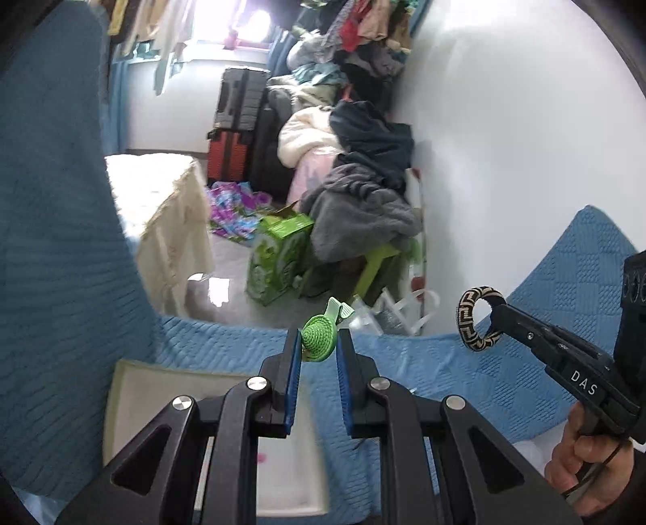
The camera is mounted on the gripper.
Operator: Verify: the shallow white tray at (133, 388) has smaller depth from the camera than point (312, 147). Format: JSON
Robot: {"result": true}
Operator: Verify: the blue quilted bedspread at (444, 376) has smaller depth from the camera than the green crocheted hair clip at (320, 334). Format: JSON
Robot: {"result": false}
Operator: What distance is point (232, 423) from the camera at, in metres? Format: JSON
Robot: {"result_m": 0.056}
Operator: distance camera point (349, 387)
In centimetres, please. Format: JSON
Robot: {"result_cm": 7.5}
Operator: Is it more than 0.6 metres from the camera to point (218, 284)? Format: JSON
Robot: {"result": true}
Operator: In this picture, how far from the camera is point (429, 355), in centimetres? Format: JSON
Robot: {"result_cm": 51.1}
